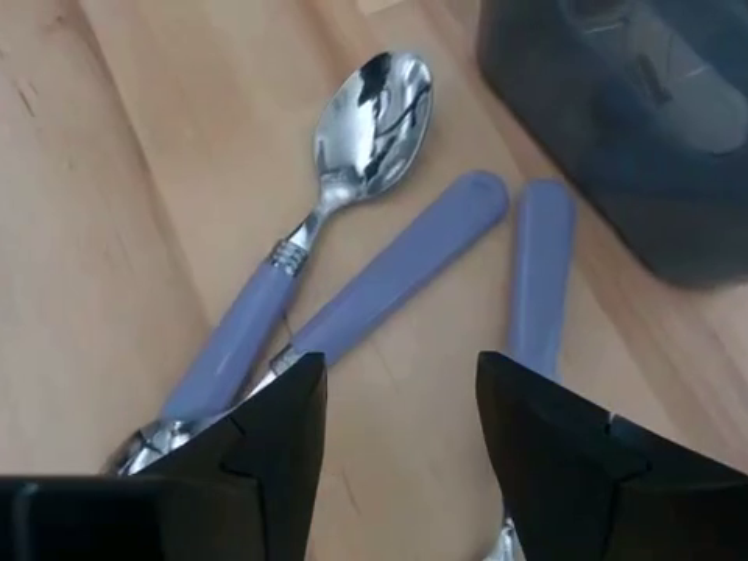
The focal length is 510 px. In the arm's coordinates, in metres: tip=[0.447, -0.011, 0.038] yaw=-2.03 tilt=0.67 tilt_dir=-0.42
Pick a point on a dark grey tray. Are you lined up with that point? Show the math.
Dark grey tray: at (691, 127)
Going straight down, the gripper lands at: (400, 391)
Error right in the image ≈ 0.065 m
Error up in the image ≈ 0.053 m
Image right, in the arm's axes = (cos(yaw), sin(yaw)) = (cos(-2.03), sin(-2.03)) = (-0.443, -0.896)
Image up, in the arm's axes = (-sin(yaw), cos(yaw)) = (0.896, -0.443)
Move = error right × image right + error up × image up = 0.065 × (-0.443, -0.896) + 0.053 × (0.896, -0.443) = (0.019, -0.082) m
New position = tip + move = (0.447, -0.011) + (0.019, -0.082) = (0.466, -0.093) m
Distance to move = √(0.019² + (-0.082)²) = 0.084 m
Lined up (within 0.02 m)? 0.084 ≥ 0.02, so no
